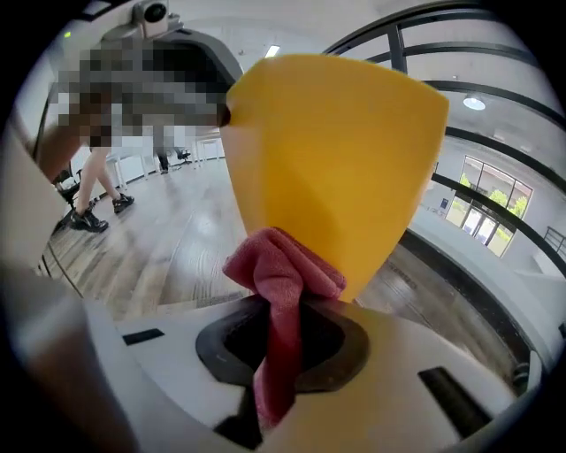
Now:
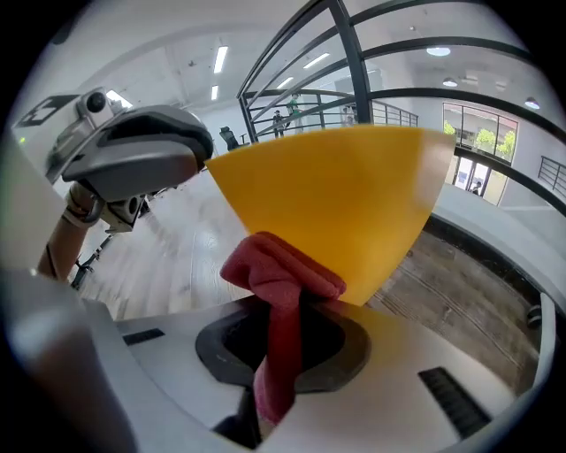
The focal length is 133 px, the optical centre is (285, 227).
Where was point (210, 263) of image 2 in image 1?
[200, 241]
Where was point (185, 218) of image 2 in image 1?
[189, 193]
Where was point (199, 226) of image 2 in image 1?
[201, 204]
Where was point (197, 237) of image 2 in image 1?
[196, 213]
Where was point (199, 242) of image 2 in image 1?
[196, 218]
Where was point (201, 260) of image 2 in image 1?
[192, 236]
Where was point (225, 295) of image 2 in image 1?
[206, 279]
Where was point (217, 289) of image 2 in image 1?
[200, 270]
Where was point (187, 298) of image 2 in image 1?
[164, 270]
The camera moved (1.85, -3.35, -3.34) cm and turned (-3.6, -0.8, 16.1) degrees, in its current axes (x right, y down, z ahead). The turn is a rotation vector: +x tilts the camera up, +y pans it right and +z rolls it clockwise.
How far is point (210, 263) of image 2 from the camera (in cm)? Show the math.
Same point in image 1: (200, 241)
Lens distortion: too large to triangulate
Estimated depth ~ 43.5 cm
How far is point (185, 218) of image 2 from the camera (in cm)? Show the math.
Same point in image 1: (189, 193)
Lens distortion: too large to triangulate
Estimated depth ~ 90.5 cm
